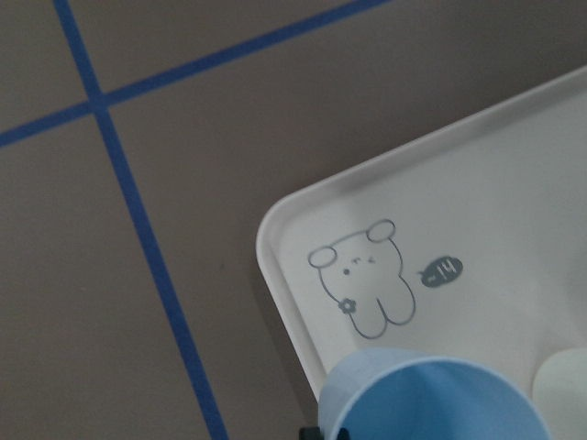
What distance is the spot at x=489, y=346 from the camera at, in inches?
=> 10.3 in
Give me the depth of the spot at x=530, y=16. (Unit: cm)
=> 30.2 cm
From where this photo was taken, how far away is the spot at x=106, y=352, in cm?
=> 26.0 cm
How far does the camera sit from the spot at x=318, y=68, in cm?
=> 29.4 cm
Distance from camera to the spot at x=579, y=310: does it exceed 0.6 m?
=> no
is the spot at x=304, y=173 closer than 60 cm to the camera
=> yes
